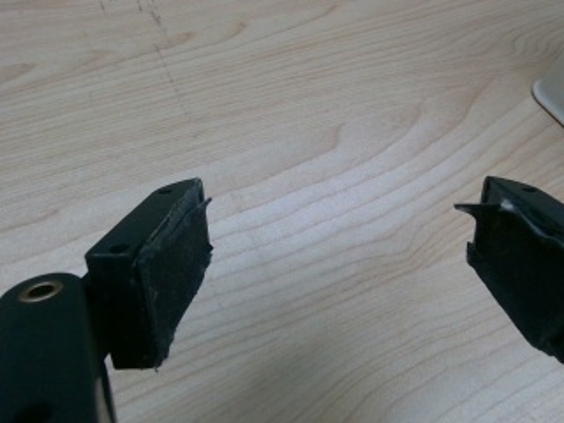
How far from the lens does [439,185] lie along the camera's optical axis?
182 millimetres

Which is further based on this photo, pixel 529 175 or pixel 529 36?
pixel 529 36

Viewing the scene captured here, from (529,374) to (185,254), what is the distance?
13.6cm

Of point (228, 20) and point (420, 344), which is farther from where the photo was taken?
point (228, 20)

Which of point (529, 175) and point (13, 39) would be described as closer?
point (529, 175)

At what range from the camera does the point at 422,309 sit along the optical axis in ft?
0.493

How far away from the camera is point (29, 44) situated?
0.218 metres

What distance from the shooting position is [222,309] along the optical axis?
0.487 ft

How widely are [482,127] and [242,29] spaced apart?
153 mm

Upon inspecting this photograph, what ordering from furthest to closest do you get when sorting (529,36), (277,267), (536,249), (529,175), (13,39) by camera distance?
(529,36) > (13,39) > (529,175) > (277,267) > (536,249)

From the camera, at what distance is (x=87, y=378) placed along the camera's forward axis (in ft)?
0.177

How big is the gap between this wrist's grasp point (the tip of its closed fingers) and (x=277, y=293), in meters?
0.061

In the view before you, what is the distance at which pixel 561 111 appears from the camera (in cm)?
20.6

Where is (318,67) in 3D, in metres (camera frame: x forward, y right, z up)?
(0.222, 0.021, 0.084)

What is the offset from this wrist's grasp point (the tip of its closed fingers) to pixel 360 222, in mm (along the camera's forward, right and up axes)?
(63, 21, -10)

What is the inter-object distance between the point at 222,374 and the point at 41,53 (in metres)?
0.195

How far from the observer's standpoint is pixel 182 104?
0.202 meters

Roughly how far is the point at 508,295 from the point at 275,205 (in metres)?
0.105

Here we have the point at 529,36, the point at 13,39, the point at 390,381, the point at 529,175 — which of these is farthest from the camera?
the point at 529,36

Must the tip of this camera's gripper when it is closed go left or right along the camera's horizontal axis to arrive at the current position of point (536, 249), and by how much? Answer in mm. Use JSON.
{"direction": "right", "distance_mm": 40}

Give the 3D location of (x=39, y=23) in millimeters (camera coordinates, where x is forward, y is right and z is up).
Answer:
(228, -136, 106)

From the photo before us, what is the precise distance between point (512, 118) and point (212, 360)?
0.202 metres

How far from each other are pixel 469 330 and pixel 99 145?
182mm

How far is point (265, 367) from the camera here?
138mm

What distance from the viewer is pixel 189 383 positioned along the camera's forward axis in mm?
135

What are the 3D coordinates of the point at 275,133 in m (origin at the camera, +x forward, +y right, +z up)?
(0.195, -0.003, 0.040)

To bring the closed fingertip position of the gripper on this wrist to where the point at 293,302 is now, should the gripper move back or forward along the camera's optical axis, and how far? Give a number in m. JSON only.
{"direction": "forward", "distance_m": 0.044}
